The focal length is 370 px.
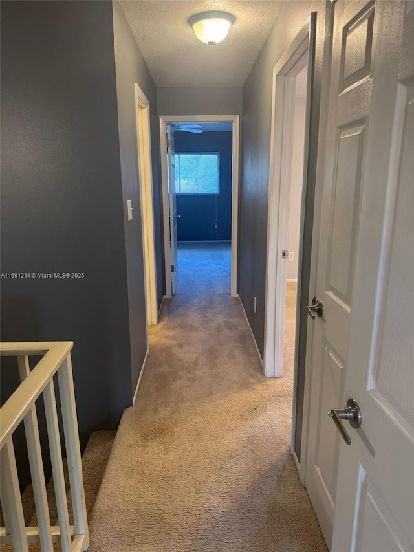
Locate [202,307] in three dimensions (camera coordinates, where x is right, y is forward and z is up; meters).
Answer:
(-0.05, 4.29, -0.36)

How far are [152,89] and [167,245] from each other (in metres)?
1.70

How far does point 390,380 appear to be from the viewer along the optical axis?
72 cm

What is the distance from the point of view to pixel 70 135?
208 cm

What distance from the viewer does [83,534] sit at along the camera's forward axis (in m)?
1.43

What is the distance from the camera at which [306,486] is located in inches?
66.6

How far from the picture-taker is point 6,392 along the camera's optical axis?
2473mm

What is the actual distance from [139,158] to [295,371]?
6.17 ft

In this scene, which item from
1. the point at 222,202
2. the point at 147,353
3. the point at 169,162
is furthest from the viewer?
the point at 222,202

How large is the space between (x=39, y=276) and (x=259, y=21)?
2092 mm

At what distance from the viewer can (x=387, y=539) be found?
2.40 feet

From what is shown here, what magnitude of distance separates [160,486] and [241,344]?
168 cm

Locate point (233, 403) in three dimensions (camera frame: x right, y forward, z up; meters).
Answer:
(0.18, 2.41, -0.84)

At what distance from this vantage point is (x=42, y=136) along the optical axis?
209cm

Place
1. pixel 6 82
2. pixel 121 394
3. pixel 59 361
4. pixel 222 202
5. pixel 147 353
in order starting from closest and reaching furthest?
pixel 59 361, pixel 6 82, pixel 121 394, pixel 147 353, pixel 222 202

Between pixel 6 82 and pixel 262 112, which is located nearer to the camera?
pixel 6 82

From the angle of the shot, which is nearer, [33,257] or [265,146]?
[33,257]

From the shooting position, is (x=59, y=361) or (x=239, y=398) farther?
(x=239, y=398)

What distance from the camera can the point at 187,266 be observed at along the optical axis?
6.41 m

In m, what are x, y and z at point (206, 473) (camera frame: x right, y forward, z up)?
(0.00, 1.82, -0.98)

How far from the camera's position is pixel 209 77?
144 inches

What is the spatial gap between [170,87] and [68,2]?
219 cm

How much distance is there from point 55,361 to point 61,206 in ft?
4.05
